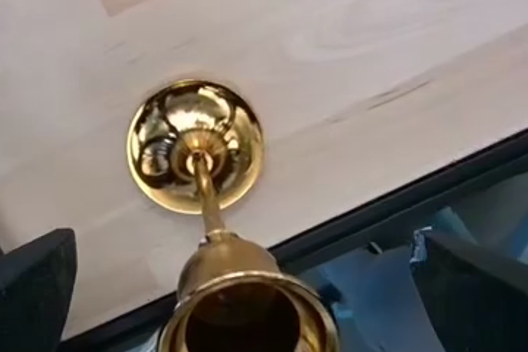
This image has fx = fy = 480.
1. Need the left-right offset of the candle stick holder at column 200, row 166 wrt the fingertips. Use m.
For the candle stick holder at column 200, row 166: 0.010 meters to the left.
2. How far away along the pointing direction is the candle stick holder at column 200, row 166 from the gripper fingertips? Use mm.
The candle stick holder at column 200, row 166: 100 millimeters.
